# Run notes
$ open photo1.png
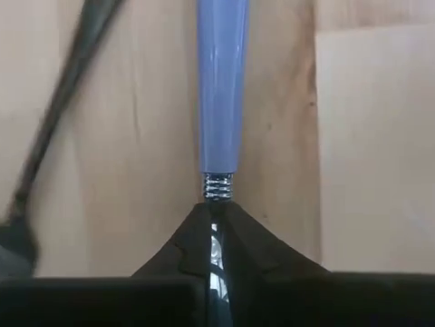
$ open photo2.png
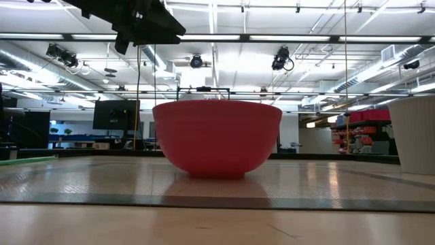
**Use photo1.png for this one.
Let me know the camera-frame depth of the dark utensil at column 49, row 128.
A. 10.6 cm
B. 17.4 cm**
A

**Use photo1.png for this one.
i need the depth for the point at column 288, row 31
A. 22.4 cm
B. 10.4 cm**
B

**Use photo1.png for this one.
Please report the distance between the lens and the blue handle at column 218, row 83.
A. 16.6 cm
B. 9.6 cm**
B

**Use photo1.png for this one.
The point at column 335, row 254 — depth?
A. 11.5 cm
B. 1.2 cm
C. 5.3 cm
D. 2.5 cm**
A

